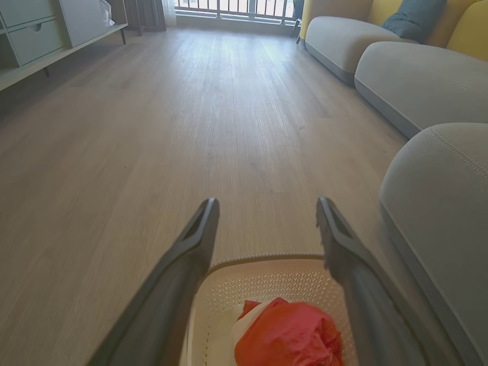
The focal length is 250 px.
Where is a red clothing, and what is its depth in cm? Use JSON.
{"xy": [291, 337], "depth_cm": 37.7}
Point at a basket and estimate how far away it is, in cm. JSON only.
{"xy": [295, 280], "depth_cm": 50.5}
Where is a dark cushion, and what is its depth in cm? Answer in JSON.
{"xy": [410, 22], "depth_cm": 169.9}
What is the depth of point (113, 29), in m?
1.797
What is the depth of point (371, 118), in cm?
141.6
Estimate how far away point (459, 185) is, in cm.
45.9
